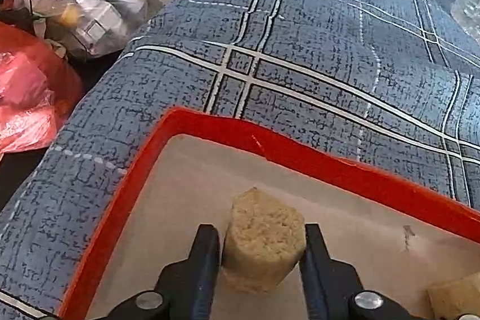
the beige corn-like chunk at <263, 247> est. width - 1.0 inches
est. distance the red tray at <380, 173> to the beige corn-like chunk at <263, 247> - 2.7 inches
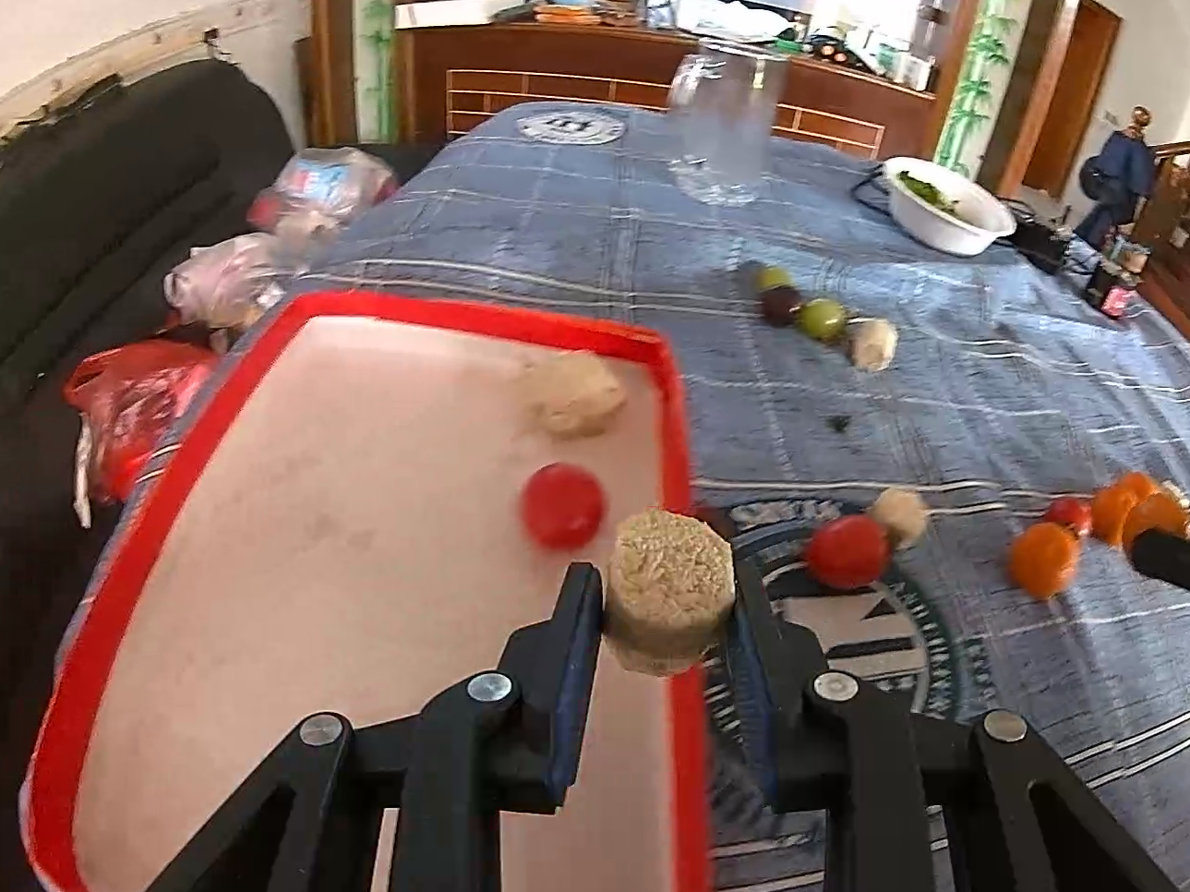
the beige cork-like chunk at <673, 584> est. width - 1.0 inches
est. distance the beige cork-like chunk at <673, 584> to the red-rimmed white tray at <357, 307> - 9.6 inches
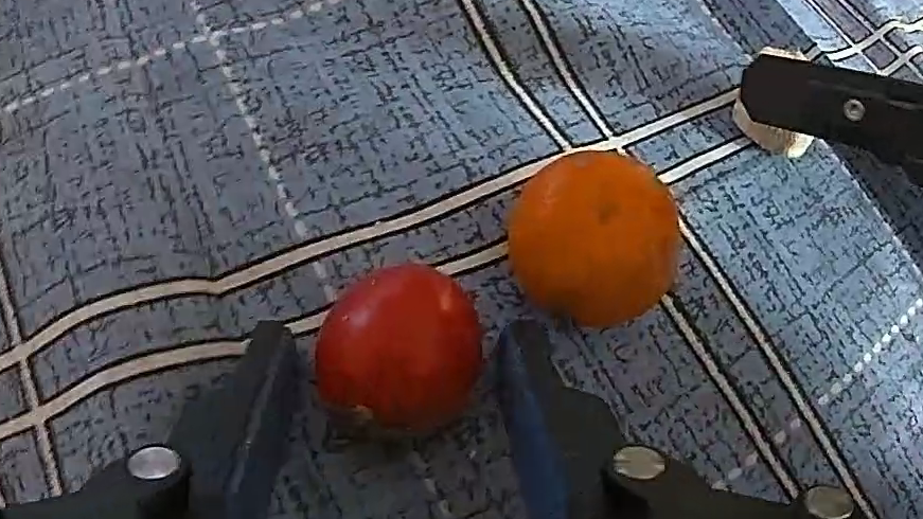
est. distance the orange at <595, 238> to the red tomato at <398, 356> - 1.7 inches
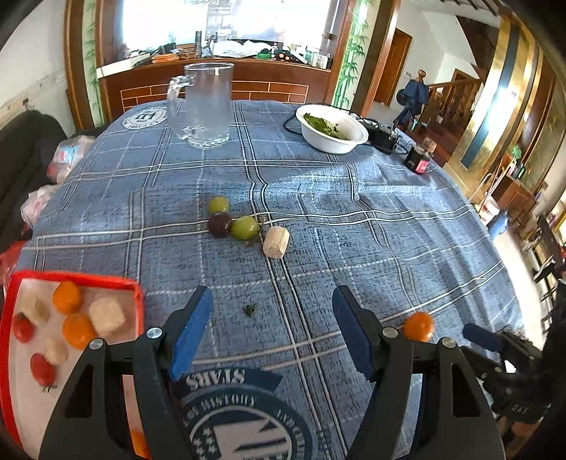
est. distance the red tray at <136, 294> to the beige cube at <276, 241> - 5.7 inches
